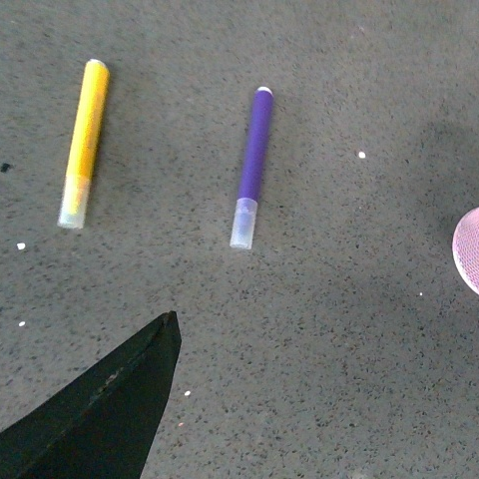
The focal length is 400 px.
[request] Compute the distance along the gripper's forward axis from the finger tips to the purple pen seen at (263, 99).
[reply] Looking down the gripper's axis, the fingertips are behind the purple pen seen at (263, 99) by 9.8 inches.
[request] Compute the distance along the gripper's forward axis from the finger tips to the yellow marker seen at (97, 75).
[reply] Looking down the gripper's axis, the fingertips are behind the yellow marker seen at (97, 75) by 9.5 inches.
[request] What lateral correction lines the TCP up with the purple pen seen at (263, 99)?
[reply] Lining my fingers up with the purple pen seen at (263, 99) takes a sideways move of 1.4 inches left.
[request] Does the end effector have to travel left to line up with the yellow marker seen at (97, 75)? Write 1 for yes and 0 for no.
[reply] 1
